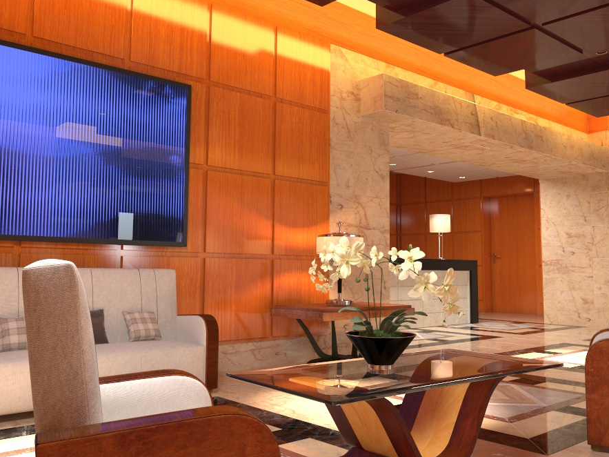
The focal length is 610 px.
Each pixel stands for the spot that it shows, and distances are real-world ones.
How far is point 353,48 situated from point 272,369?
16.7 ft

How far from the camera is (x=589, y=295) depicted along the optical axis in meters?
11.1

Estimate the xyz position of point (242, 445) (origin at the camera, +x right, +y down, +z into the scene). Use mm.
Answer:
(-149, 520, 1486)

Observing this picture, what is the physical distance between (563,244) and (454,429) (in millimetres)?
9550

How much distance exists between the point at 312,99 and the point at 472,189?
8.92 m

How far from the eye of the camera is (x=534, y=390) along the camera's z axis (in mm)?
4985

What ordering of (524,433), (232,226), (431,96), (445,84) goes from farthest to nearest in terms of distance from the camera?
(445,84), (431,96), (232,226), (524,433)

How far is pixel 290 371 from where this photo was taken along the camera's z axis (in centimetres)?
277

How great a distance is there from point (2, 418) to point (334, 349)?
282 cm

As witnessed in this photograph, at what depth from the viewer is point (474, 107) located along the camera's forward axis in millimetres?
8092

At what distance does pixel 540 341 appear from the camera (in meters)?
8.49

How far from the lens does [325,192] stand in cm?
659

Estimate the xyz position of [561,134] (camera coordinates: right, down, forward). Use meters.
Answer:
(4.09, -1.49, 9.74)

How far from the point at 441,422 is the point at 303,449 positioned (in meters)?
0.76

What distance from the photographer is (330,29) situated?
6792 millimetres

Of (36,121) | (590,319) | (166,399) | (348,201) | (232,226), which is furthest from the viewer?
(590,319)

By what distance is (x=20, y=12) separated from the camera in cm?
452

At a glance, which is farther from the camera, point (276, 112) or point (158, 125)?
point (276, 112)

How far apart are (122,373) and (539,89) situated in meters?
6.27

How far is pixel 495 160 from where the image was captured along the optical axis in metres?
9.91

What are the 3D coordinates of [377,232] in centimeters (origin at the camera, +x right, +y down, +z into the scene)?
(86, 5, 721)

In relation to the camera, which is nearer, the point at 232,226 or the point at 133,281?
the point at 133,281
